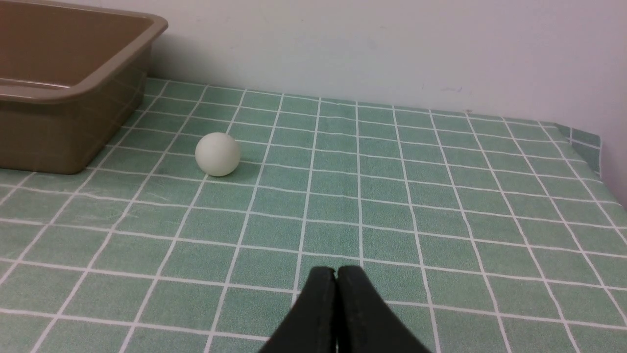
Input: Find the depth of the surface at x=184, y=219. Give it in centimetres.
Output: 36.4
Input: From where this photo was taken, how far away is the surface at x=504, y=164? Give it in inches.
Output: 19.5
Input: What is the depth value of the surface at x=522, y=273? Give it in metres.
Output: 0.354
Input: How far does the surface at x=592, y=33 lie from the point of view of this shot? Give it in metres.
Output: 0.531
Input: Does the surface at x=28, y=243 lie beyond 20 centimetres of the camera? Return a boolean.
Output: true
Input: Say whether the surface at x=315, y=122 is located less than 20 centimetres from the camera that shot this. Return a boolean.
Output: false
